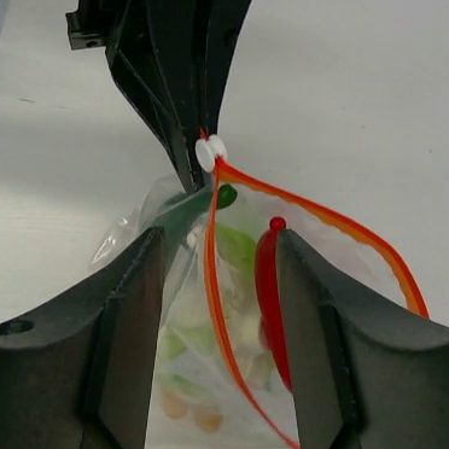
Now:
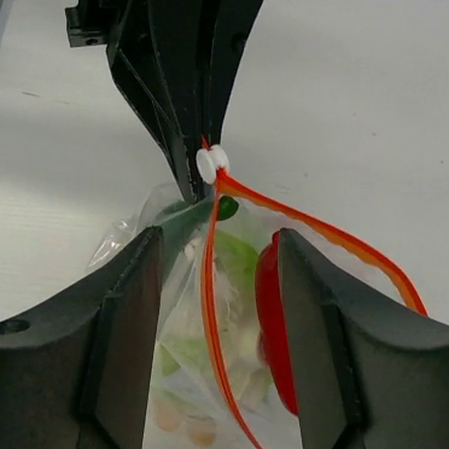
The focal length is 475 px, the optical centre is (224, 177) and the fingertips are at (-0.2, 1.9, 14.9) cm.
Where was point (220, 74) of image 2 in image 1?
[214, 68]
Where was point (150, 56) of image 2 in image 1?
[148, 54]
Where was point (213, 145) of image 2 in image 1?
[210, 135]
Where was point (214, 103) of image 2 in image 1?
[210, 96]
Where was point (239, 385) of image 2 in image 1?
[244, 367]
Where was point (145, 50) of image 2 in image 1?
[143, 49]
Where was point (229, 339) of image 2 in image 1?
[232, 326]
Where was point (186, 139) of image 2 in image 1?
[185, 130]
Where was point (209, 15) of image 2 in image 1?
[199, 10]
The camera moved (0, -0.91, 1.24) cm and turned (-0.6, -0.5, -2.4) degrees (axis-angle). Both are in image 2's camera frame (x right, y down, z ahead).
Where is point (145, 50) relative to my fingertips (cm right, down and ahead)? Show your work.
In image 1: (143, 49)
Lens distortion: small
Corrected for the turn = (143, 49) rotated by (0.6, 0.5, 2.4) degrees = (153, 41)
Parallax in y = 41 − 50 = -9 px, too small to triangulate
Depth ≈ 21.4 cm
Right of the camera = (x − centre x) × depth / focal length = (145 − 224) × 21.4 / 475 = -3.6 cm
Down from the camera = (y − centre y) × depth / focal length = (50 − 177) × 21.4 / 475 = -5.7 cm
Offset = (right, down, depth) − fingertips = (-3.6, -5.7, 21.4) − (-0.2, 1.9, 14.9) = (-3.4, -7.6, 6.5) cm
Between the fingers? no
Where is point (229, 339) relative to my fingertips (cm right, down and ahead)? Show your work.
In image 1: (232, 326)
Lens distortion: small, but there's too little parallax to triangulate reliably
Depth ≈ 33.2 cm
Right of the camera = (x − centre x) × depth / focal length = (229 − 224) × 33.2 / 475 = 0.3 cm
Down from the camera = (y − centre y) × depth / focal length = (339 − 177) × 33.2 / 475 = 11.3 cm
Offset = (right, down, depth) − fingertips = (0.3, 11.3, 33.2) − (-0.2, 1.9, 14.9) = (0.5, 9.4, 18.3) cm
Between the fingers? no
